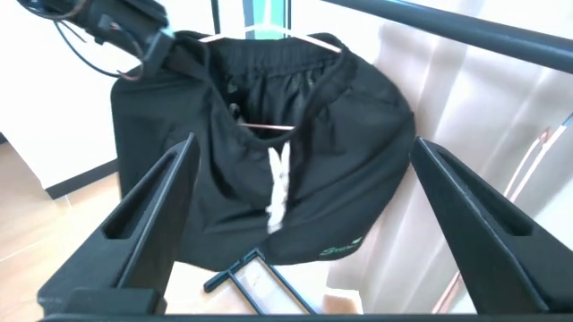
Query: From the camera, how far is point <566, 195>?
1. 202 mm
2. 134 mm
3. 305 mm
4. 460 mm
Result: 4. 460 mm
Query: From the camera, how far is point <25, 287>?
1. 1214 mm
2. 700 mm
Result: 1. 1214 mm
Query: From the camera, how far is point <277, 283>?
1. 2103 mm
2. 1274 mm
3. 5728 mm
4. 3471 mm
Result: 2. 1274 mm
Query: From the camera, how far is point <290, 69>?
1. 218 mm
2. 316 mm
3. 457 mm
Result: 3. 457 mm
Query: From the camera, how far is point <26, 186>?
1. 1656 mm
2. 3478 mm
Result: 1. 1656 mm
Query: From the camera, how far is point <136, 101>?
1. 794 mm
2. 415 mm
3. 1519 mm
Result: 2. 415 mm
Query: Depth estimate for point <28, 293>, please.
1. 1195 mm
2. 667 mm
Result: 1. 1195 mm
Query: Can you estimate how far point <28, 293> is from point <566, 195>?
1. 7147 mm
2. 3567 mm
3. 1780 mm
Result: 3. 1780 mm
